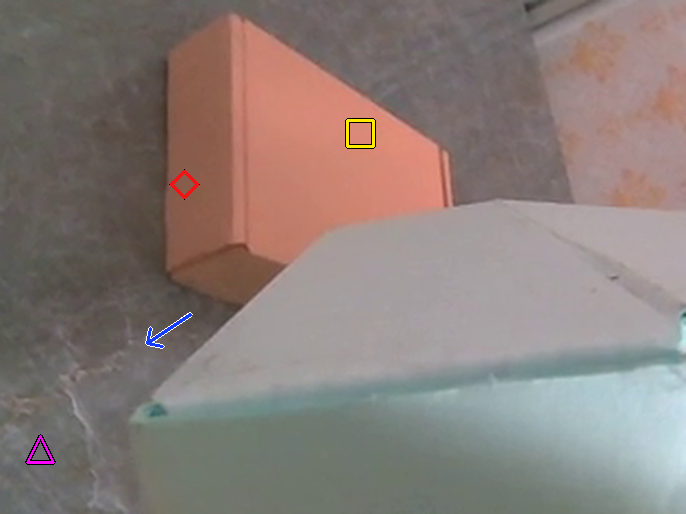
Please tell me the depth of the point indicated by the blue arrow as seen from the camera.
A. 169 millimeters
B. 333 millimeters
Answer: B
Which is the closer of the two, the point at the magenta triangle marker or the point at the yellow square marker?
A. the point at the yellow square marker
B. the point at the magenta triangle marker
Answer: B
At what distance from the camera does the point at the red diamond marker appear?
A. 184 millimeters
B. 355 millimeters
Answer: B
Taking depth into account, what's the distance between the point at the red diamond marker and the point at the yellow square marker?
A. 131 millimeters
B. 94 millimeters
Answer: B
